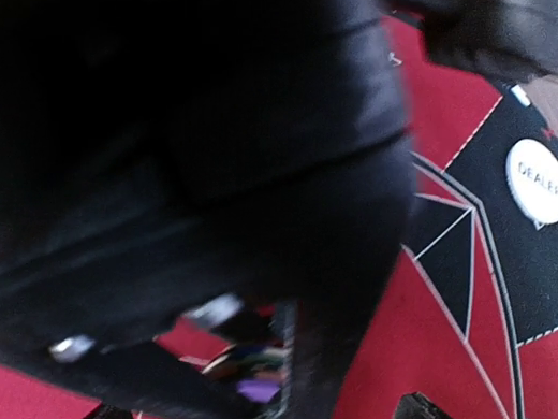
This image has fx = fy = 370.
Question: Less than 9 cm from the camera: is that where the white dealer button at x=537, y=182 is? (Y/N)
Answer: N.

Question: Tell me by how much point x=543, y=290 is farther from the camera than point x=76, y=186.
Answer: That's about 11.8 cm.

Question: Which one's nearer, the chips at x=255, y=373 or point x=516, y=106?
Answer: The chips at x=255, y=373, it seems.

Question: Which is more close to camera, point x=135, y=242 or point x=537, y=332?
Answer: That would be point x=135, y=242.

Question: What's the camera's distance to point x=354, y=216?
Answer: Roughly 3.4 cm from the viewpoint.

Question: I'd like the distance from the camera to point x=342, y=285.
Answer: It's about 4.0 cm away.

Question: Measure point x=543, y=290 to the chips at x=255, y=373, straight line.
Answer: Best guess: 15.2 cm.

